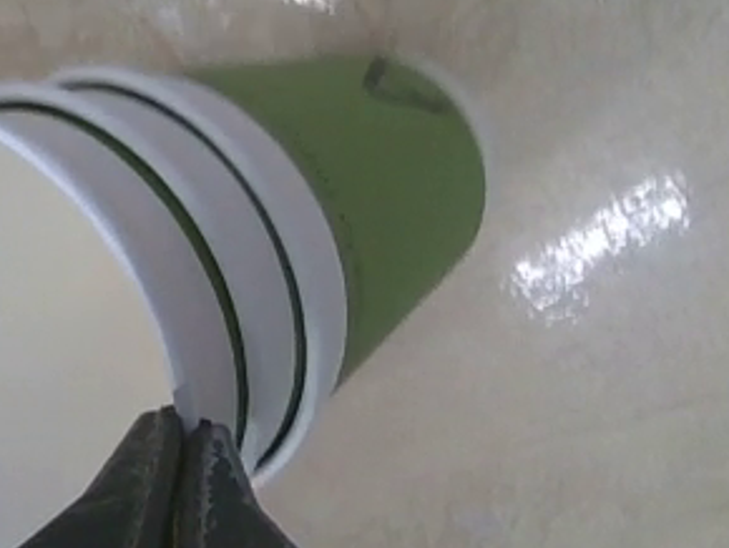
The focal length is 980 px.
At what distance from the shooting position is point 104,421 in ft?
0.61

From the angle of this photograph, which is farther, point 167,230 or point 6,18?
point 6,18

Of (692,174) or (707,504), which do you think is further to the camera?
(707,504)

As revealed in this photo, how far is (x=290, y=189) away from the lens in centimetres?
16.8

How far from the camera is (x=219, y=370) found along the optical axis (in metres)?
0.15

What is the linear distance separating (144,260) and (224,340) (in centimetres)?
2.0

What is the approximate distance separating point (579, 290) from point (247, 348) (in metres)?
0.21

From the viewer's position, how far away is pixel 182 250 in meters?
0.14

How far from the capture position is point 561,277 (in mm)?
342

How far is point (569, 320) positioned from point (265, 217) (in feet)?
0.68

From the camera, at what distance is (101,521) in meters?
0.09

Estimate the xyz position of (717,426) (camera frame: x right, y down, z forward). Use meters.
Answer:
(0.119, 0.052, 0.351)

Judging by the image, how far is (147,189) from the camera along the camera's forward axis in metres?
0.14

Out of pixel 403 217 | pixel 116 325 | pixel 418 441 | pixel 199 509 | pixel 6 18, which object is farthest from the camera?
pixel 418 441

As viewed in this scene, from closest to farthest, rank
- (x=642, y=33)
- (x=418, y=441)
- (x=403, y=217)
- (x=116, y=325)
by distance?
(x=116, y=325)
(x=403, y=217)
(x=642, y=33)
(x=418, y=441)

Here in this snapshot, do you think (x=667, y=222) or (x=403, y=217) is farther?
(x=667, y=222)

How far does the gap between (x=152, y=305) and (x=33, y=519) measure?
7.5 cm

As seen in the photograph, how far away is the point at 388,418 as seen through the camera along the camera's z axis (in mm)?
384

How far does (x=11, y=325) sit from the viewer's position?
0.18 meters

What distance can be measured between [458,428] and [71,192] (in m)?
0.27

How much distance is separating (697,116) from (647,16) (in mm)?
34

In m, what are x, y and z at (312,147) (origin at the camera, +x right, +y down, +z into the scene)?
(-0.010, -0.024, 0.182)

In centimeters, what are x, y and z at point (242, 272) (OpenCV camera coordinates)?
(-1.9, 0.0, 15.1)
